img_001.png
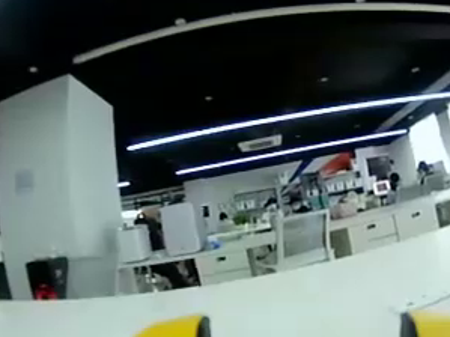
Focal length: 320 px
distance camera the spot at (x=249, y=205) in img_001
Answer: 5.17 metres
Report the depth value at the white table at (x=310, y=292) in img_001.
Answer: 0.67 metres
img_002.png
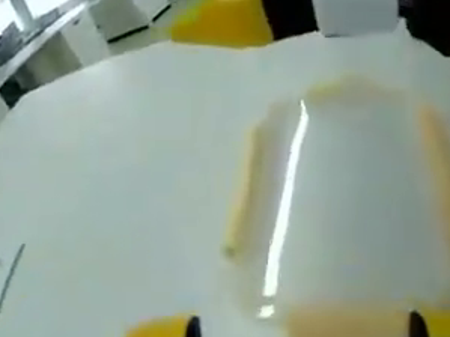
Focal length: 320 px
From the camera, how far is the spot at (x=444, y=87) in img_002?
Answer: 0.23 metres
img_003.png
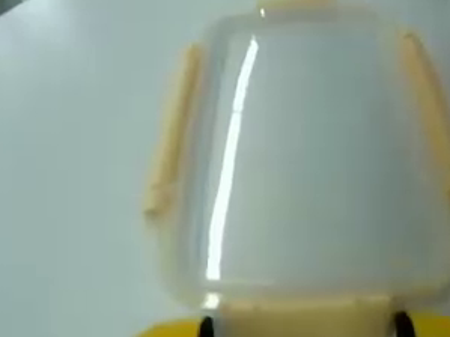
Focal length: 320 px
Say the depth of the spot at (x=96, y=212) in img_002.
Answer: 0.30 metres
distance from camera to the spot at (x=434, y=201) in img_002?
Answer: 0.17 metres
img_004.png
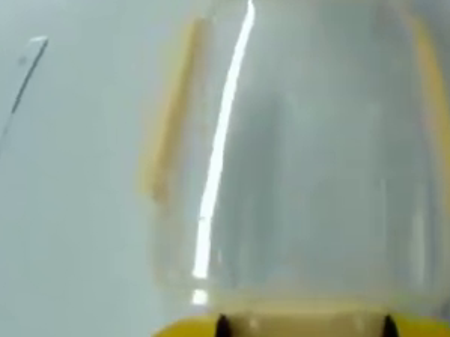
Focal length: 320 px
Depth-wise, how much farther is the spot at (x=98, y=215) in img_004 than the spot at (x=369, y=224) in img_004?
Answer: 0.05 metres
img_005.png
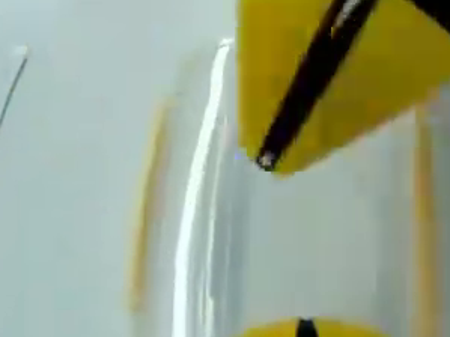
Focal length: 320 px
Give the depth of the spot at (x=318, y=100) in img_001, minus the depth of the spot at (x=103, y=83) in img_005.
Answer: 4.29 metres
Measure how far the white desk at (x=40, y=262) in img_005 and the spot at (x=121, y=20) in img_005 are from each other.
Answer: 0.26 metres
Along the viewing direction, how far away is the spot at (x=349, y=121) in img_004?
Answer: 0.23 metres
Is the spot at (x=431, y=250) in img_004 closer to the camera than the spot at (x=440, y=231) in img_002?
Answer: No
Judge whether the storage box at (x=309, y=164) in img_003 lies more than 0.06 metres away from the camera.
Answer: Yes
